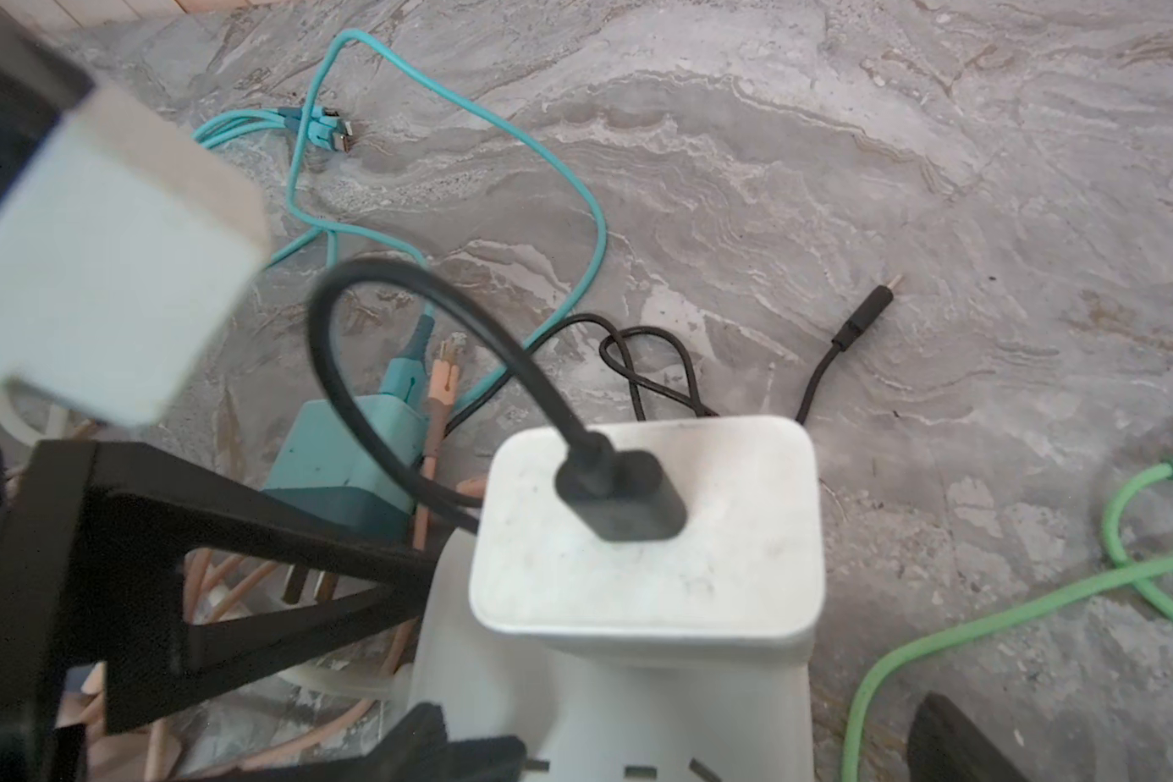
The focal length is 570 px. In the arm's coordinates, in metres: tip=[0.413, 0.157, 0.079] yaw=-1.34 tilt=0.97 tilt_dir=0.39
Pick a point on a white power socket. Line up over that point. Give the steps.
White power socket: pixel (753, 756)
Where the gripper would land: (694, 729)
Error right in the picture ≈ 0.012 m
Error up in the picture ≈ -0.005 m
Picture right, in the arm's axes = (cos(yaw), sin(yaw)) = (cos(-1.34), sin(-1.34)) = (0.229, -0.973)
Picture up, in the arm's axes = (-sin(yaw), cos(yaw)) = (0.973, 0.229)
Move = error right · picture right + error up · picture up = 0.012 · (0.229, -0.973) + (-0.005) · (0.973, 0.229) = (-0.002, -0.013) m
Target = tip + move = (0.413, 0.157) + (-0.002, -0.013) = (0.411, 0.144) m
Length of the move = √((-0.002)² + (-0.013)²) = 0.013 m
Already lined up (within 0.02 m)? 0.013 < 0.02, so yes
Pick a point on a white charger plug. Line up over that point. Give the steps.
White charger plug: pixel (728, 580)
Where the gripper would land: (694, 729)
Error right in the picture ≈ 0.016 m
Error up in the picture ≈ 0.018 m
Picture right, in the arm's axes = (cos(yaw), sin(yaw)) = (cos(-1.34), sin(-1.34)) = (0.229, -0.973)
Picture up, in the arm's axes = (-sin(yaw), cos(yaw)) = (0.973, 0.229)
Move = error right · picture right + error up · picture up = 0.016 · (0.229, -0.973) + 0.018 · (0.973, 0.229) = (0.021, -0.011) m
Target = tip + move = (0.413, 0.157) + (0.021, -0.011) = (0.434, 0.146) m
Length of the move = √(0.021² + (-0.011)²) = 0.024 m
Already lined up (within 0.02 m)? 0.024 ≥ 0.02, so no
